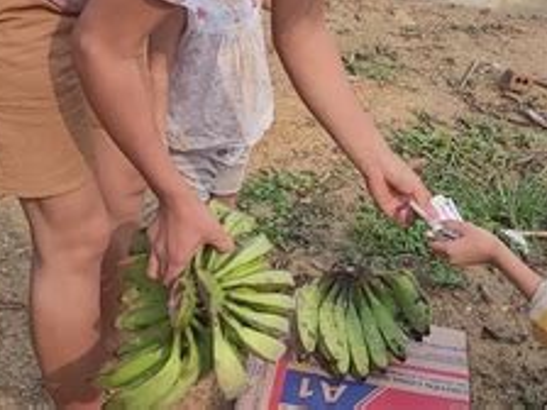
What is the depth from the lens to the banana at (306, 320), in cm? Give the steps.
Edges: (308, 281), (308, 352)
Physical span across the line of sight ~ 16.9 cm
Apparent span = 352 - 281 = 71 px
Focal length ~ 1140 px
Distance = focal length * physical span / apparent span = 1140 * 16.9 / 71 = 271.4 cm
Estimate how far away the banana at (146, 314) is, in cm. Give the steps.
Edges: (118, 322), (167, 311)
Physical span across the line of sight ~ 10.4 cm
Apparent span = sqrt((167 - 118)**2 + (322 - 311)**2) = 50 px
Distance = focal length * physical span / apparent span = 1140 * 10.4 / 50 = 237.1 cm
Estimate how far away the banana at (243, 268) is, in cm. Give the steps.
Edges: (214, 277), (270, 261)
Physical span across the line of sight ~ 11.9 cm
Apparent span = sqrt((270 - 214)**2 + (277 - 261)**2) = 58 px
Distance = focal length * physical span / apparent span = 1140 * 11.9 / 58 = 233.9 cm
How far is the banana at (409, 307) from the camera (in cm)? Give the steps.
Edges: (393, 271), (427, 335)
Physical span across the line of sight ~ 17.7 cm
Apparent span = sqrt((427 - 393)**2 + (335 - 271)**2) = 72 px
Distance = focal length * physical span / apparent span = 1140 * 17.7 / 72 = 280.2 cm
